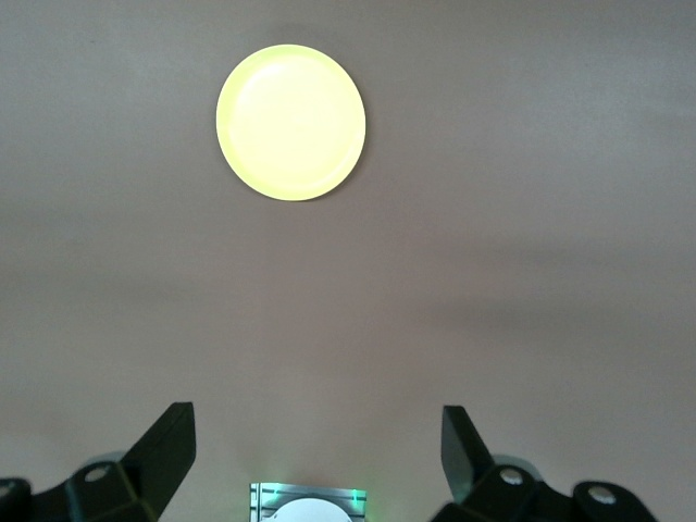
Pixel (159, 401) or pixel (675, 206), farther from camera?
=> Pixel (159, 401).
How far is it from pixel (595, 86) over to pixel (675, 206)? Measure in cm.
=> Roughly 19.8cm.
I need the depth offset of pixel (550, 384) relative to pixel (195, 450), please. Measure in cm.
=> Roughly 48.1cm.
